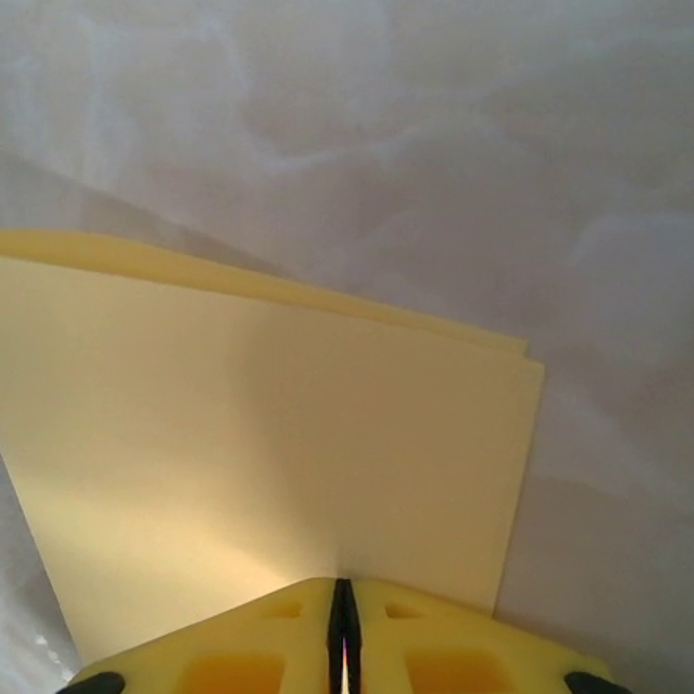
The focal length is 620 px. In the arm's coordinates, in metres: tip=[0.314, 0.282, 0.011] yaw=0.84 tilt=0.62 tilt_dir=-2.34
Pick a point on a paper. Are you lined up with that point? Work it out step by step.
Paper: at (265, 446)
Where the gripper would land if it went straight down: (351, 603)
Error right in the picture ≈ -0.012 m
Error up in the picture ≈ 0.025 m
Picture right, in the arm's axes = (cos(yaw), sin(yaw)) = (cos(0.84), sin(0.84)) = (0.667, 0.745)
Picture up, in the arm's axes = (-sin(yaw), cos(yaw)) = (-0.745, 0.667)
Move = error right · picture right + error up · picture up = -0.012 · (0.667, 0.745) + 0.025 · (-0.745, 0.667) = (-0.027, 0.008) m
Goal = tip + move = (0.314, 0.282) + (-0.027, 0.008) = (0.287, 0.290) m
Distance to move = √((-0.027)² + 0.008²) = 0.028 m
Lined up (within 0.02 m)? 0.028 ≥ 0.02, so no
